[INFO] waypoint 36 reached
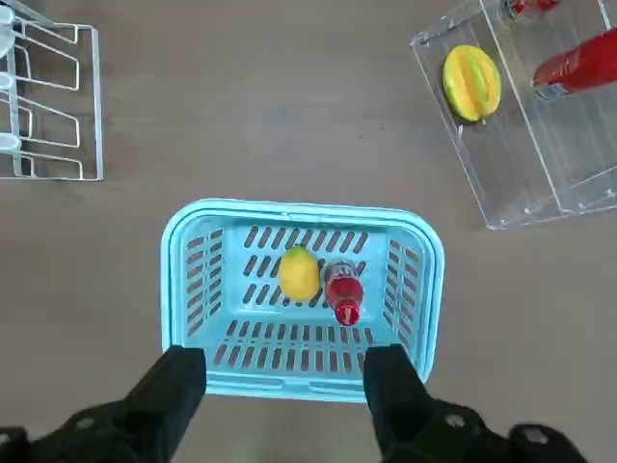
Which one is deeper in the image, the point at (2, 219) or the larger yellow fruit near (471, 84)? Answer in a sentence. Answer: Measured from the camera, the farther of the larger yellow fruit near (471, 84) and the point at (2, 219) is the point at (2, 219).
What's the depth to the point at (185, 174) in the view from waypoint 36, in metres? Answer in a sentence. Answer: Along the camera's viewing axis, the point at (185, 174) in the view from waypoint 36 is 0.587 meters out.
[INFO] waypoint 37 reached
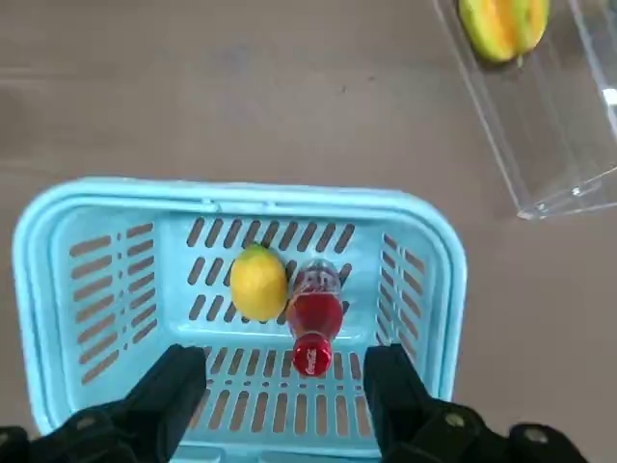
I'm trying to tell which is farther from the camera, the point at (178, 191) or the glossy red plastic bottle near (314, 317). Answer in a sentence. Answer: Seen from the camera, of the point at (178, 191) and the glossy red plastic bottle near (314, 317) the further one is the glossy red plastic bottle near (314, 317).
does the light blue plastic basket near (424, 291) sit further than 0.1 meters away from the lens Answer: Yes
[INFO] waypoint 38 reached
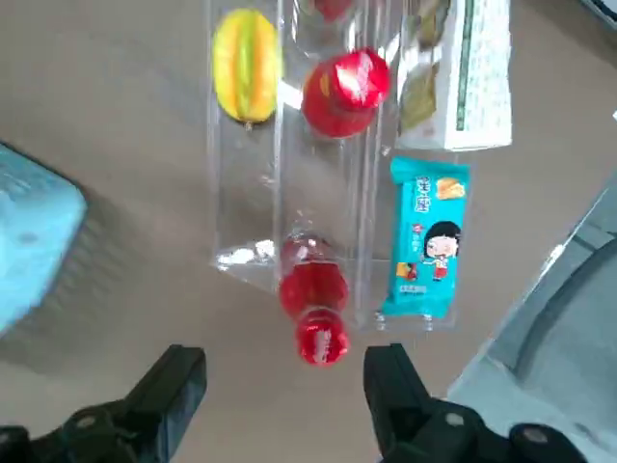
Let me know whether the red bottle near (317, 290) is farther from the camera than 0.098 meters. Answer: Yes
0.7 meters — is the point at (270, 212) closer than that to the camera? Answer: Yes
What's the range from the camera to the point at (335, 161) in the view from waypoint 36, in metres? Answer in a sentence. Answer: The depth at the point at (335, 161) in the view from waypoint 36 is 0.580 meters.
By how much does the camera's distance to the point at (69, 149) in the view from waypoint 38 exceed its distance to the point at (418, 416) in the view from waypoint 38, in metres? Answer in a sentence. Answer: The depth of the point at (69, 149) in the view from waypoint 38 exceeds that of the point at (418, 416) in the view from waypoint 38 by 0.323 meters.
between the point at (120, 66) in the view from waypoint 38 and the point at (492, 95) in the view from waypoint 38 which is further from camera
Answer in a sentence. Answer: Comparing the point at (120, 66) in the view from waypoint 38 with the point at (492, 95) in the view from waypoint 38, the object at greater depth is the point at (120, 66) in the view from waypoint 38.
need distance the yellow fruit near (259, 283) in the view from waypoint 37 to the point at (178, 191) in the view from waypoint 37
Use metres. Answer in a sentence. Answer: The straight-line distance between the yellow fruit near (259, 283) in the view from waypoint 37 and the point at (178, 191) in the view from waypoint 37 is 0.165 meters.
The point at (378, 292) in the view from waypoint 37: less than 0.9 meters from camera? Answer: Yes
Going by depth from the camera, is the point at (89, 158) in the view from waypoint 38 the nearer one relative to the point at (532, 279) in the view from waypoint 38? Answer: Yes
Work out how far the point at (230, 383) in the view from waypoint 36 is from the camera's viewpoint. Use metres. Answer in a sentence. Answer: Looking through the camera, the point at (230, 383) in the view from waypoint 36 is about 0.446 meters away.
